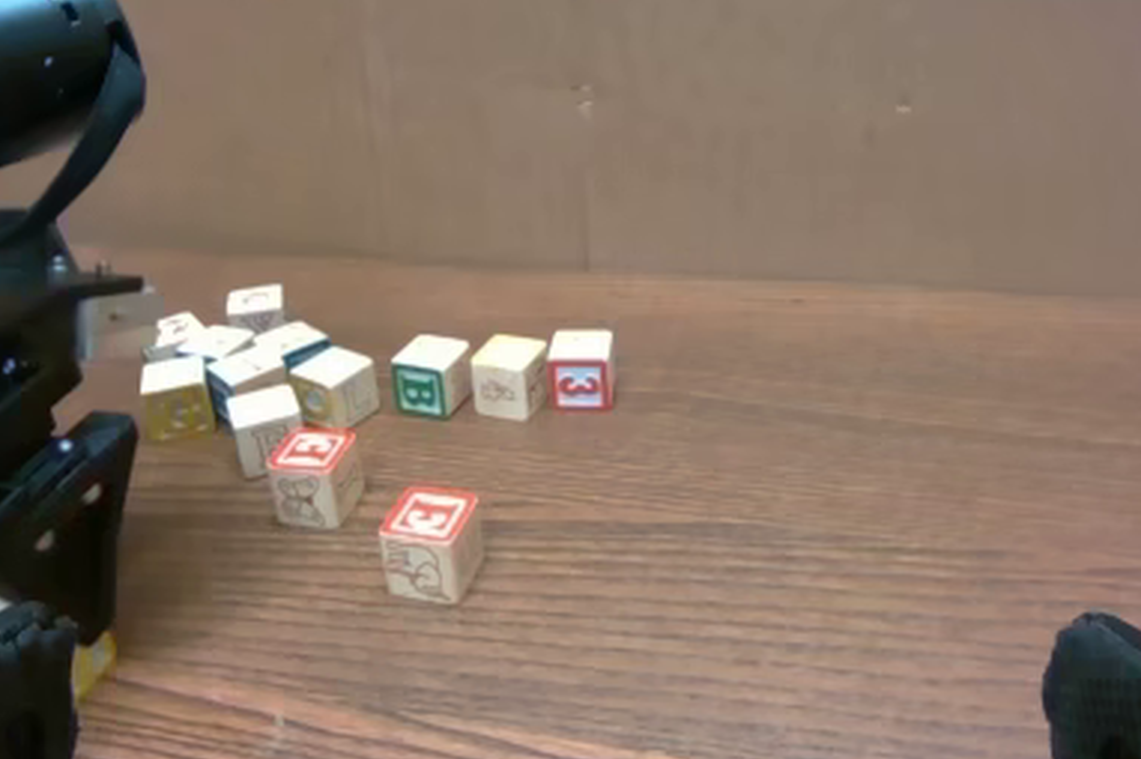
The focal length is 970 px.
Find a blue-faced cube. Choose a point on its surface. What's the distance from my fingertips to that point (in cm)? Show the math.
Where the fingertips would meet: pixel (583, 659), depth ≈ 9.5 cm
Blue-faced cube: pixel (431, 363), depth ≈ 48.3 cm
Forward = object depth - fingertip depth = 48.3 - 9.5 = 38.8 cm
Right of the fingertips ≈ -7.6 cm
Down from the fingertips ≈ -0.5 cm
Total distance = sqrt(forward^2 + right^2 + down^2) = sqrt(38.8^2 + (-7.6)^2 + (-0.5)^2) = 39.5 cm
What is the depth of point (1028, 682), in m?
0.320
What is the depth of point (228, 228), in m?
0.711
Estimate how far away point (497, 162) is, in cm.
63.2
